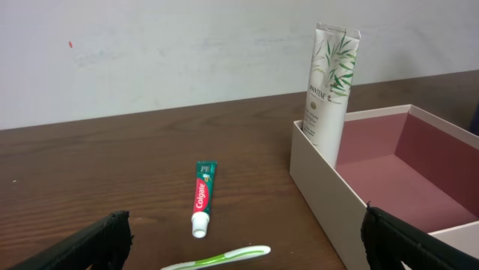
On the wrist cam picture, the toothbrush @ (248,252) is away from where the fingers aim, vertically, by 6.1 inches down.
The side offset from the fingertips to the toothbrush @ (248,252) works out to 0.3 inches to the right.
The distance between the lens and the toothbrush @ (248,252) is 10.3 inches.
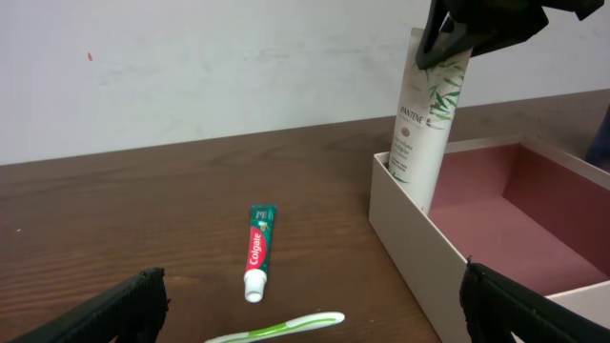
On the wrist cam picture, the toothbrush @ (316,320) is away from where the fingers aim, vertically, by 6.1 inches down.
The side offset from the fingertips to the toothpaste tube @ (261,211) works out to 2.3 inches to the left.
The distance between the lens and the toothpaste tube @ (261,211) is 15.2 inches.
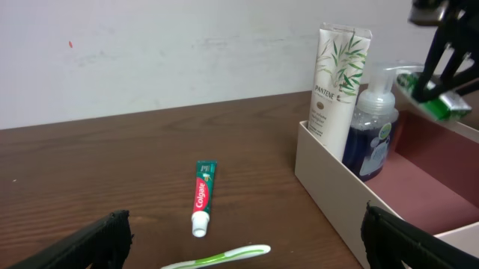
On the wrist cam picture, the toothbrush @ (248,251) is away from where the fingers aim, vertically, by 6.0 inches down.
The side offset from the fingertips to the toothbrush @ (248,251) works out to 0.3 inches to the right.
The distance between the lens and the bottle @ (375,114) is 11.8 inches.
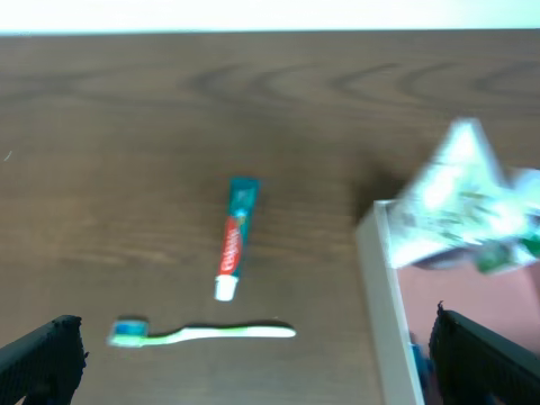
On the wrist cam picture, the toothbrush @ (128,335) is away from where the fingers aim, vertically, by 8.5 inches down.
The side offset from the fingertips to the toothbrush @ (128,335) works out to 5.0 inches to the left.
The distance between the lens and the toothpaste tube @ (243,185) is 17.4 inches.
